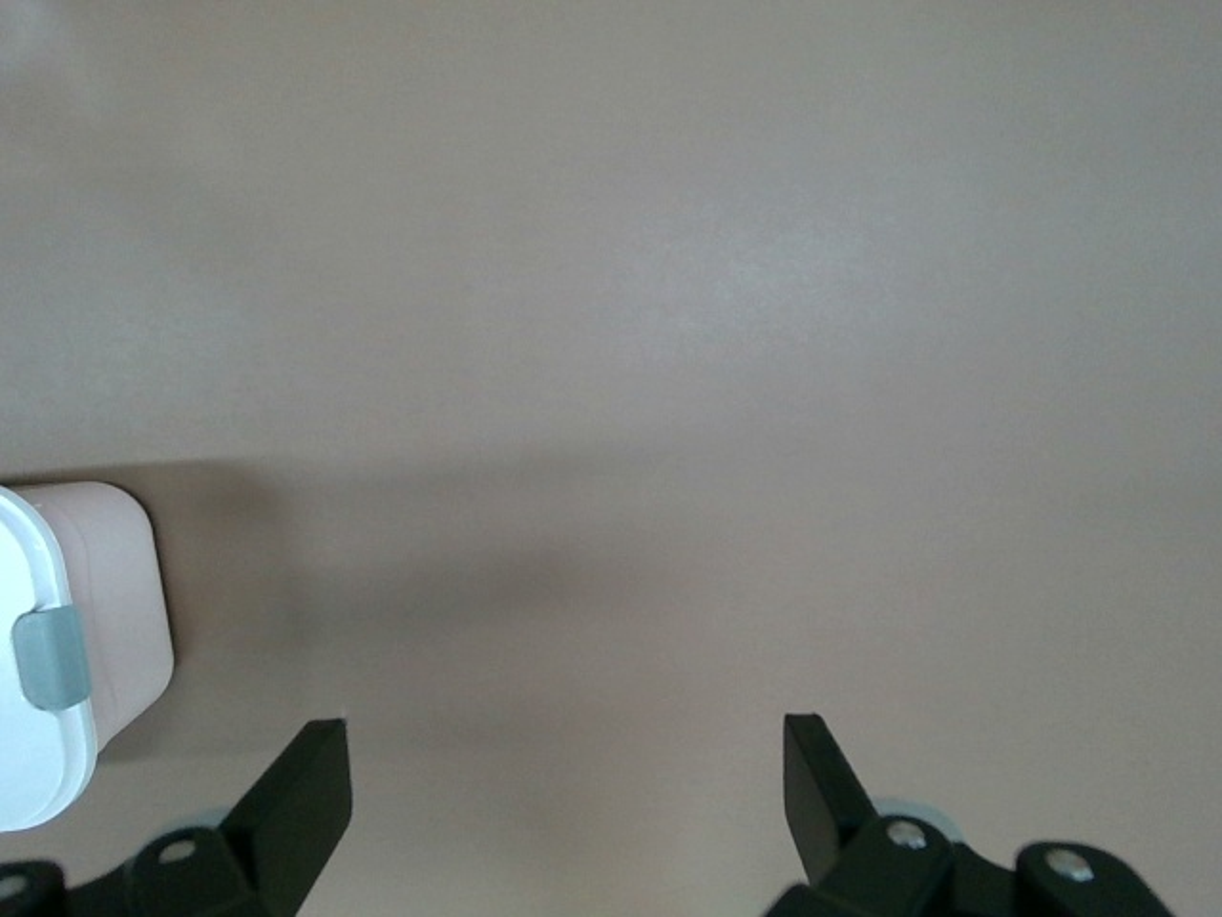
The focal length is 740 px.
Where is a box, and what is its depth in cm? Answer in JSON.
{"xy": [58, 650], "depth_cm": 47.0}
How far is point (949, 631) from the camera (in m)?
0.597
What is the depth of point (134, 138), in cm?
56.5
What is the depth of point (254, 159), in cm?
56.4
